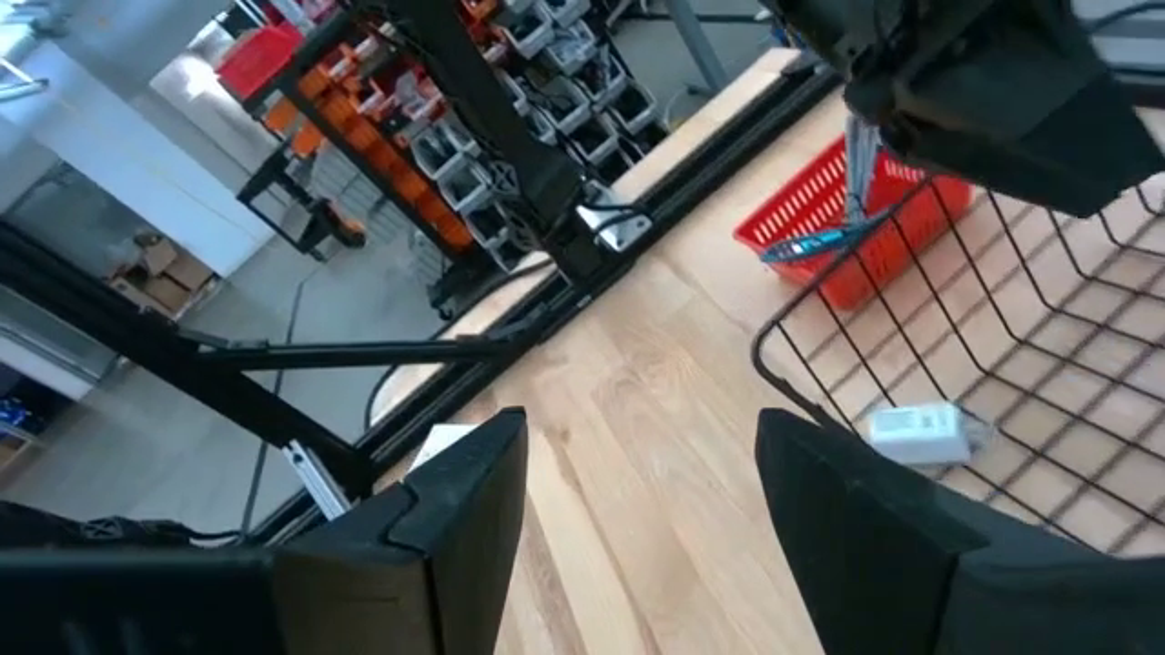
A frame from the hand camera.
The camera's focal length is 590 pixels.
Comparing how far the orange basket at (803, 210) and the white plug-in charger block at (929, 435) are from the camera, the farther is the orange basket.
